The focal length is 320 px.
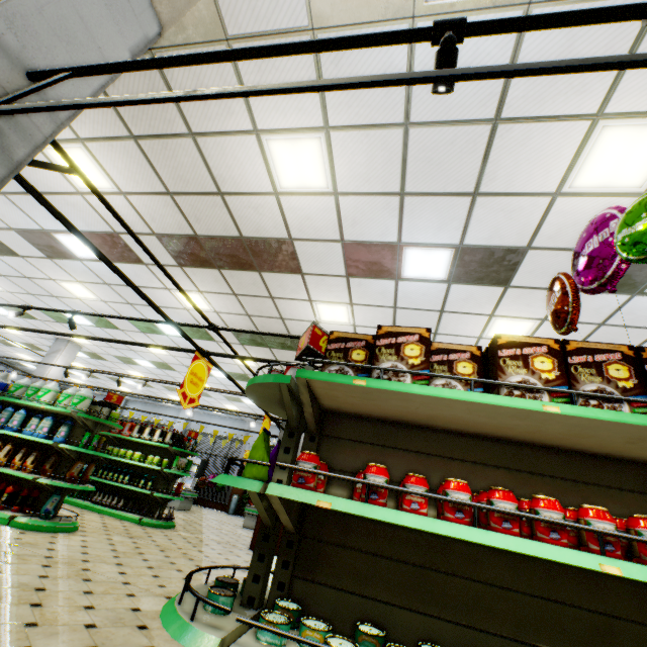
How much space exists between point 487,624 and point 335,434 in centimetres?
121

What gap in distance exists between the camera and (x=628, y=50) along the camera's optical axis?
267 cm

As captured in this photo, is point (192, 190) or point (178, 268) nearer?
point (192, 190)

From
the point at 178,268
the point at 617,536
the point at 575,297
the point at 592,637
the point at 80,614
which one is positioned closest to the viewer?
the point at 617,536

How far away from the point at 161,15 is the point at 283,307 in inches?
199

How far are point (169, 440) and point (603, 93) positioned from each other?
10.9 meters

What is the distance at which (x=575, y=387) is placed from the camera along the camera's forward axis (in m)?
1.62

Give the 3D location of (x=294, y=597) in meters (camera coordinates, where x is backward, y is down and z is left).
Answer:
(-1.79, 1.52, 0.16)

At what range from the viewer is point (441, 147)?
363 cm

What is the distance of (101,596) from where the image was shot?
11.4 feet

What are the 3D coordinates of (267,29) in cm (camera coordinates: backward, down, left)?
(-304, -276, 53)

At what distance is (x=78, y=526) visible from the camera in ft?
19.9

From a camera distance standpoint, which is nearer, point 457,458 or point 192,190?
point 457,458

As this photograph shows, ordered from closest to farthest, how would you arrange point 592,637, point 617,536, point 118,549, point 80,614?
point 617,536 < point 592,637 < point 80,614 < point 118,549

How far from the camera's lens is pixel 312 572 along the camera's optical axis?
1.83 m

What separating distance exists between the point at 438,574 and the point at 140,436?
9.97 meters

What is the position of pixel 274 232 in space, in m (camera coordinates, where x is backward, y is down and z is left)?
(-5.34, -1.51, 0.81)

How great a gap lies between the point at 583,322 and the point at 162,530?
10.4m

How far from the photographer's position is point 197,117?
391 cm

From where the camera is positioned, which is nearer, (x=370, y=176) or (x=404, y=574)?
(x=404, y=574)

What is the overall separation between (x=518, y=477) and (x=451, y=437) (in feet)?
1.35

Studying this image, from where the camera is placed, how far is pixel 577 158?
345 cm

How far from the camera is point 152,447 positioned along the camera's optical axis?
9.84m
